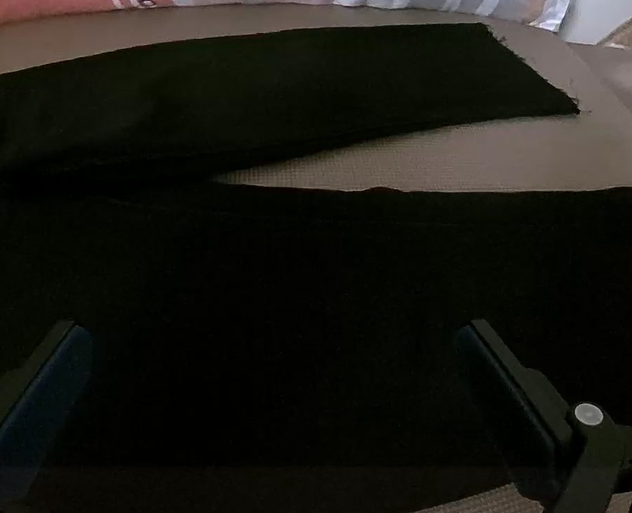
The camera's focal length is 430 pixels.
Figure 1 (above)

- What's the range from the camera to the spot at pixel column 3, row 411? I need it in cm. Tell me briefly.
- Roughly 6.6 centimeters from the viewpoint.
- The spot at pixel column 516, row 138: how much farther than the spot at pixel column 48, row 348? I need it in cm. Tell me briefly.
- Just about 25.5 centimeters.
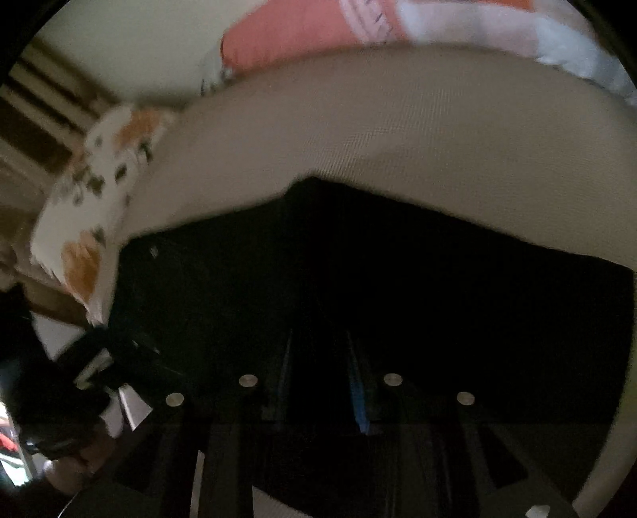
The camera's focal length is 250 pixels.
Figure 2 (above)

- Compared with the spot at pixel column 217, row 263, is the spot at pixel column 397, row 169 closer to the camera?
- Yes
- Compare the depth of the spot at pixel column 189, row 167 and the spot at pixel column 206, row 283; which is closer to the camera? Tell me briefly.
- The spot at pixel column 206, row 283 is nearer.
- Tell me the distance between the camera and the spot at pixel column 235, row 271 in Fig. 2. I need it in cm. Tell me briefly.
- Roughly 19.3 centimeters.
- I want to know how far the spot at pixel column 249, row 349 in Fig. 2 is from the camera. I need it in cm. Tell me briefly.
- Looks like 16.5 centimeters.
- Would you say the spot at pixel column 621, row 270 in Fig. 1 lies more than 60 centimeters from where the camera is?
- No
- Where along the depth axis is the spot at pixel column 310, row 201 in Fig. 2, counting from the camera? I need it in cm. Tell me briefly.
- 17.0 centimeters, roughly.
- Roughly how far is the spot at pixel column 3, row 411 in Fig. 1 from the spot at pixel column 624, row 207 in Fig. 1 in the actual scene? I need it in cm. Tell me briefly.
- Roughly 40.6 centimeters in a straight line.
